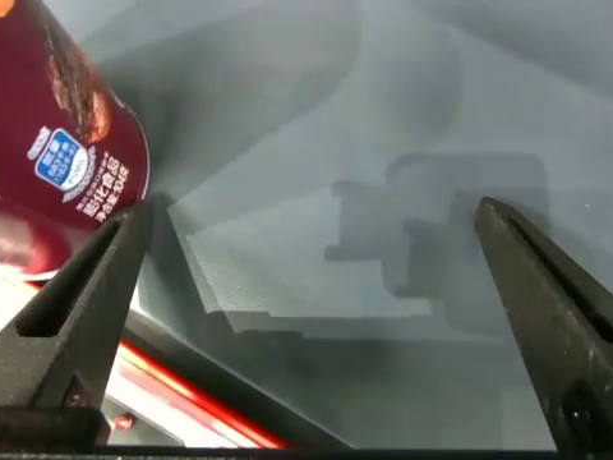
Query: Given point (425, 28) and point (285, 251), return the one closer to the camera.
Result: point (285, 251)
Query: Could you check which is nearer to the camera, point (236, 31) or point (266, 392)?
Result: point (266, 392)
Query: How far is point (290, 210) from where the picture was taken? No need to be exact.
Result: 13 cm
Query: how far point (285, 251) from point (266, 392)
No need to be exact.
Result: 4 cm
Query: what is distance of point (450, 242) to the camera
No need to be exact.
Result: 13 cm
